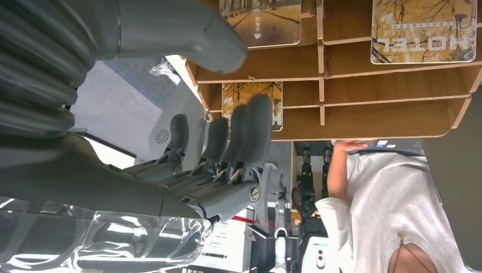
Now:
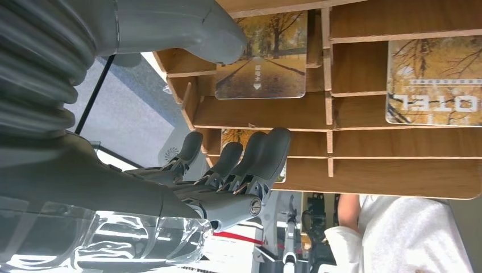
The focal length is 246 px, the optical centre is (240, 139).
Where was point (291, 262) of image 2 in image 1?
[282, 237]
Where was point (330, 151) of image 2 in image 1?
[322, 99]
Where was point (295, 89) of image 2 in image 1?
[292, 36]
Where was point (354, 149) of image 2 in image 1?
[343, 97]
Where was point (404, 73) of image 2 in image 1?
[386, 19]
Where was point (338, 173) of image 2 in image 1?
[329, 122]
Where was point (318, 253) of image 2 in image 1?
[308, 227]
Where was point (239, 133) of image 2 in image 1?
[238, 88]
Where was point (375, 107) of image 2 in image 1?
[362, 55]
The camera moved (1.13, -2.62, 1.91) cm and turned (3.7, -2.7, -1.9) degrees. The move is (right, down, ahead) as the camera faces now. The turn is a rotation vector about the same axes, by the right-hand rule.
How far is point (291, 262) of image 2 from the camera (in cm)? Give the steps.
Match in image 1: (282, 237)
Lens distortion: small
Without the rotation = (282, 237) rotated by (-3.7, 2.7, 1.9) degrees = (292, 259)
Shift in y = 259 − 262 = -3 px, too small to triangulate
Estimated depth ≈ 189.8 cm
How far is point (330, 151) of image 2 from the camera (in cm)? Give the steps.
Match in image 1: (322, 99)
Lens distortion: small
Without the rotation = (322, 99) rotated by (-3.7, 2.7, 1.9) degrees = (335, 118)
Shift in y = 118 − 151 = -33 px
Pixels from centre = 118 − 139 = -21 px
Depth = (focal length × move down − pixels from centre × move ahead) / shift = (246 × (-2.62) − (-21) × 1.91) / (-33) = (-644.52 − (-40.11)) / (-33) = -604.41 / (-33) = 18.3 cm
